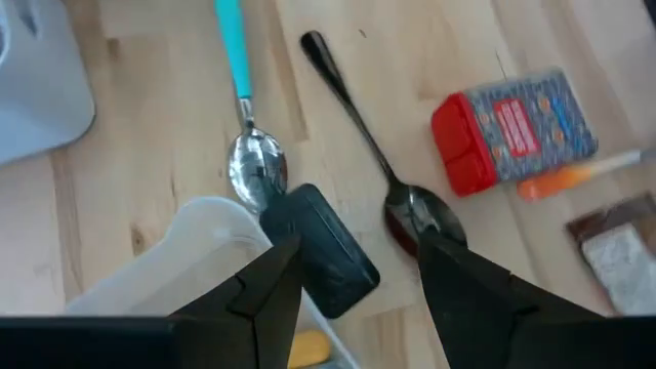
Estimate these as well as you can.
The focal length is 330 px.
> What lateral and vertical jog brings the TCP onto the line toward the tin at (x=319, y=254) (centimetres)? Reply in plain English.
Move 1.5cm left and 2.1cm down to align with the tin at (x=319, y=254).
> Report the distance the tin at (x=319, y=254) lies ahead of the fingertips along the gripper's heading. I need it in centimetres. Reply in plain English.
2.9cm or so.
